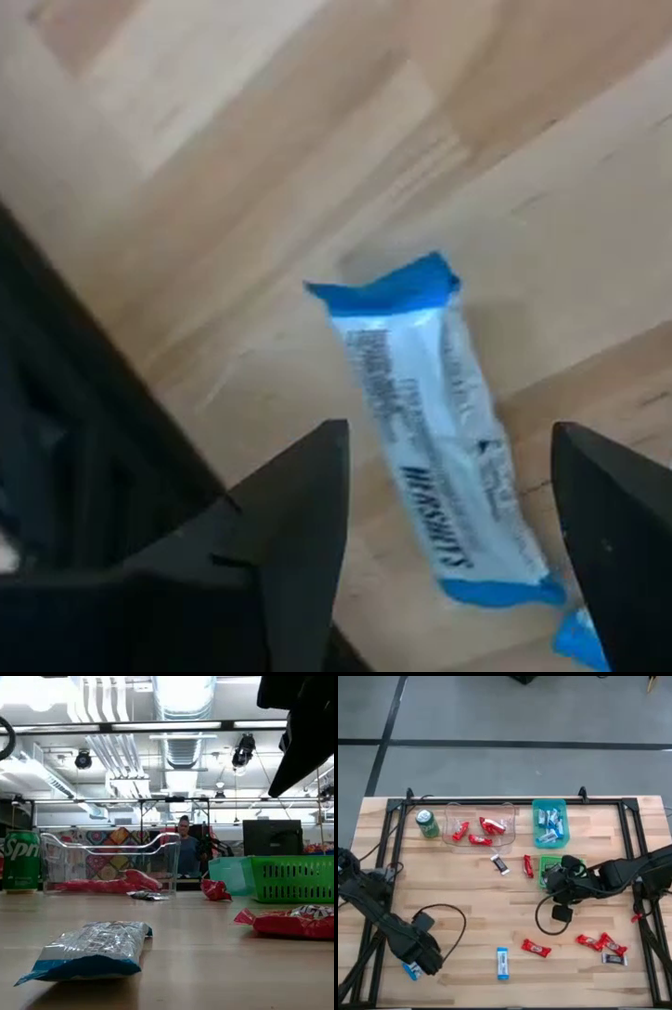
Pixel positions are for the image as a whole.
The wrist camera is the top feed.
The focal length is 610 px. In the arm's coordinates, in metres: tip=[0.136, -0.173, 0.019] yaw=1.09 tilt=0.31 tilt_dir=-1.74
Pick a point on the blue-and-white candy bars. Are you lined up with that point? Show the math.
Blue-and-white candy bars: pixel (437, 460)
Where the gripper would land: (473, 394)
Offset right in the image ≈ -0.007 m
Offset up in the image ≈ -0.017 m
Image right, in the arm's axes = (cos(yaw), sin(yaw)) = (cos(1.09), sin(1.09)) = (0.462, 0.887)
Image up, in the arm's axes = (-sin(yaw), cos(yaw)) = (-0.887, 0.462)
Move = offset right × image right + offset up × image up = -0.007 × (0.462, 0.887) + (-0.017) × (-0.887, 0.462) = (0.012, -0.014) m
Goal = tip + move = (0.136, -0.173) + (0.012, -0.014) = (0.148, -0.187) m
Distance to move = √(0.012² + (-0.014)²) = 0.018 m
Lined up (within 0.02 m)? 0.018 < 0.02, so yes
